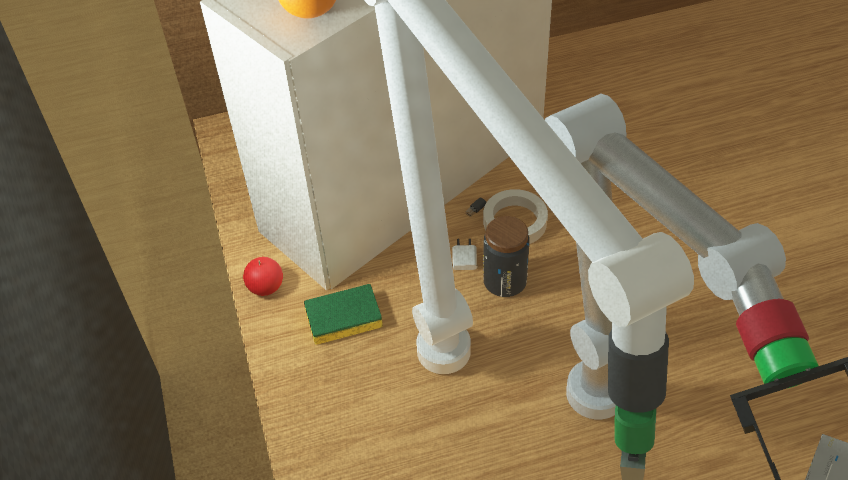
Is the point at column 630, row 157 or the sponge at column 343, row 314 the nearer one?
[A] the sponge at column 343, row 314
[B] the point at column 630, row 157
Answer: B
Is the point at column 46, row 333 or the point at column 693, row 207 the nearer one?
[A] the point at column 46, row 333
[B] the point at column 693, row 207
Answer: B
Is the point at column 478, row 434 or the point at column 98, row 170 the nearer one?
[A] the point at column 478, row 434
[B] the point at column 98, row 170
Answer: A
Work out how far the point at column 337, row 202 is from the camera's viewpoint.
[A] 8.0 feet
[B] 3.0 feet
[C] 4.9 feet
Answer: C
